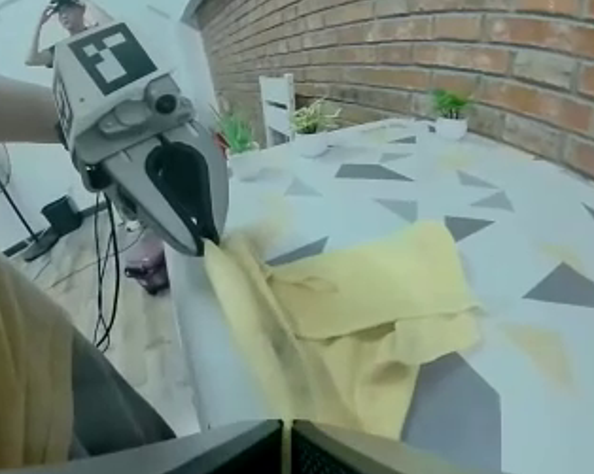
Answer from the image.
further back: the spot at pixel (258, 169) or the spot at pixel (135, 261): spot at pixel (135, 261)
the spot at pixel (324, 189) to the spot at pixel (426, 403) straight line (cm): 30
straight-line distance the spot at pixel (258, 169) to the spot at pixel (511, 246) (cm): 37
